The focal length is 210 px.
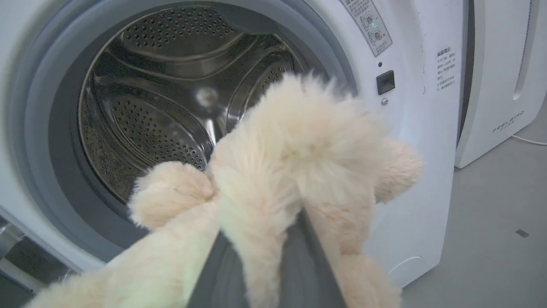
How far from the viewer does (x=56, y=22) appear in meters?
0.139

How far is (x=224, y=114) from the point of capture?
0.580 m

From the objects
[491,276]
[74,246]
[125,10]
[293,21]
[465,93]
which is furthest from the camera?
[465,93]

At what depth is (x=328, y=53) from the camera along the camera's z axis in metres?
0.202

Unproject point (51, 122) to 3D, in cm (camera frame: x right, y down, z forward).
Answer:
(-18.2, -2.2, 16.7)

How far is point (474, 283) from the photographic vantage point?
1.362ft

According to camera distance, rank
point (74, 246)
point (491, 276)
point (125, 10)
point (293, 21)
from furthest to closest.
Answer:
1. point (491, 276)
2. point (74, 246)
3. point (293, 21)
4. point (125, 10)

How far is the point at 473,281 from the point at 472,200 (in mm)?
239

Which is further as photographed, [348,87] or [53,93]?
[348,87]

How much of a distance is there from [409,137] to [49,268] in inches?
17.44

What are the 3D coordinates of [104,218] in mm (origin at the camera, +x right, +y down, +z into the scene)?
(-189, 80, 233)

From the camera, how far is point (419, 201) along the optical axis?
32.1 cm

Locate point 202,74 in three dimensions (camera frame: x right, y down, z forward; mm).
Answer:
(-169, -185, 520)

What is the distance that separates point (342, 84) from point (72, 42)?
233 mm

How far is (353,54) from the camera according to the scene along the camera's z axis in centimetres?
21.5

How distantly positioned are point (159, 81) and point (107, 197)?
1.090 ft

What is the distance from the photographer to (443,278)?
44.5 centimetres

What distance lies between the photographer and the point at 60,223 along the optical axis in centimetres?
19.6

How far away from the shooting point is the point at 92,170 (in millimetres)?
264

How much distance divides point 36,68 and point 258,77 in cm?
46.1

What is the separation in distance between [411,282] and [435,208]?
24.1cm

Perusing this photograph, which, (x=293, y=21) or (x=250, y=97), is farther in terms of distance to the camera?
(x=250, y=97)

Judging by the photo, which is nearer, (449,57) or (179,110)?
(449,57)
